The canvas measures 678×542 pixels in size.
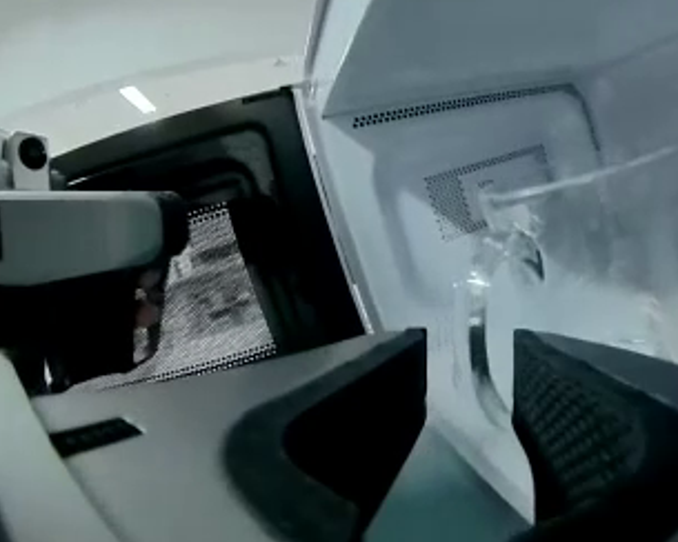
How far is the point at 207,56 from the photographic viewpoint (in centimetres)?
219.7

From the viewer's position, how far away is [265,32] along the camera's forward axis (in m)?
2.196

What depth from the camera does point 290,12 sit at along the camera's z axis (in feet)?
7.103

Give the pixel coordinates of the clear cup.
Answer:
(656, 236)

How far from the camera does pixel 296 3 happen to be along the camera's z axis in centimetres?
214.6
